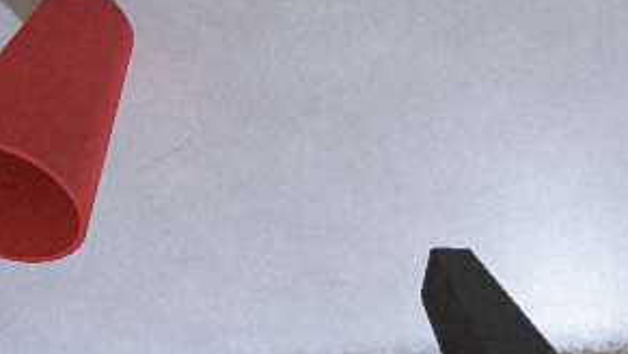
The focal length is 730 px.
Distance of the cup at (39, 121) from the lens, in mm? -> Roughly 243 mm
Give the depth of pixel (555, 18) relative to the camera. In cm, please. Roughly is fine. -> Roughly 31 cm
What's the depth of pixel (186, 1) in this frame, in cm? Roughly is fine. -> Roughly 31 cm
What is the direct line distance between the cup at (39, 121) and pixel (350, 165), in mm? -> Roughly 176 mm
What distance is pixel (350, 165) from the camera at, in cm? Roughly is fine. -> Roughly 38 cm
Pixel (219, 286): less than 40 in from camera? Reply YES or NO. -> YES
